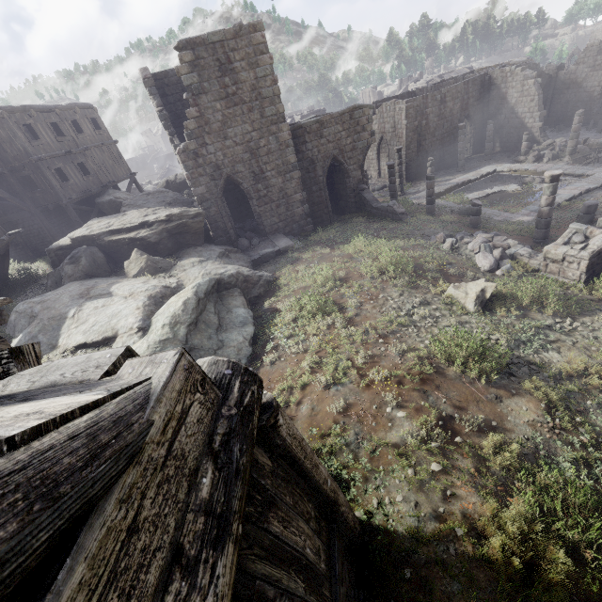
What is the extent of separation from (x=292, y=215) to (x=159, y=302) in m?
10.5

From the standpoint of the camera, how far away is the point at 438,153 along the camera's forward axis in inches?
1177

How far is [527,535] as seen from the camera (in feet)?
13.1

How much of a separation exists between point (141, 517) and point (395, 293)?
9.97 metres

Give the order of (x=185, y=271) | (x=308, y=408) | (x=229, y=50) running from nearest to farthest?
1. (x=308, y=408)
2. (x=185, y=271)
3. (x=229, y=50)

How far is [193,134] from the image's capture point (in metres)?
14.9

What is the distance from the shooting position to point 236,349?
909 cm

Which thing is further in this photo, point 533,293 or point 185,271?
point 185,271

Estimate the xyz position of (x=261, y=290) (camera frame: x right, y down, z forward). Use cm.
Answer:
(-172, -46, 1292)

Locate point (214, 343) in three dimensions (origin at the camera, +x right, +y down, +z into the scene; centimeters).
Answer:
(-260, 130, 911)

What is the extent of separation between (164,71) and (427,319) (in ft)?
66.5

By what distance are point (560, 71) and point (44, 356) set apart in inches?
1909

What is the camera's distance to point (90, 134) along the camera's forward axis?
24406mm

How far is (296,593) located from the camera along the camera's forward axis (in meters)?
1.99

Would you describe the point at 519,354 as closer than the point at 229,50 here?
Yes

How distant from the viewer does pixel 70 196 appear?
21250 mm

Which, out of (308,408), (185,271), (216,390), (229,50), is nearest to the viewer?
(216,390)

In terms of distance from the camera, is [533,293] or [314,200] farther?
[314,200]

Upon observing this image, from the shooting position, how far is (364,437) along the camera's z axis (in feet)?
18.6

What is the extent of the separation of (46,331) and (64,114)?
21162 millimetres

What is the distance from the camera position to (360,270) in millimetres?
12250

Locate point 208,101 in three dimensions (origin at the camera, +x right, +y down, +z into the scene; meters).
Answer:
(-4.47, -9.64, 14.52)

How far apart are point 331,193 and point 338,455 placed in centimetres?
2120
